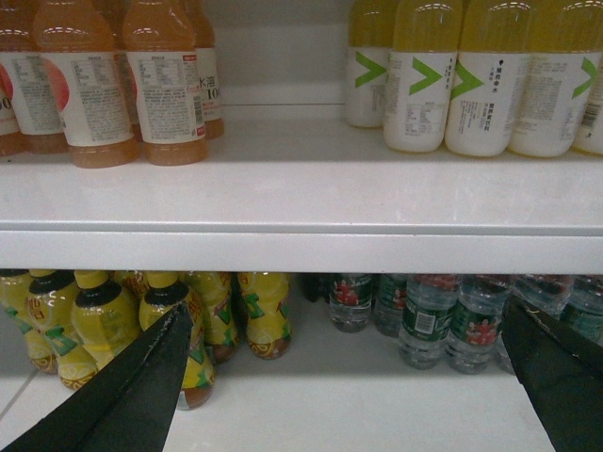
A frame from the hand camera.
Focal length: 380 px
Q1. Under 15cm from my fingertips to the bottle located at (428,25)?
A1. Nope

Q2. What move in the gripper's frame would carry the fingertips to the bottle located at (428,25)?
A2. 10.4cm right, 5.9cm up and 32.6cm forward

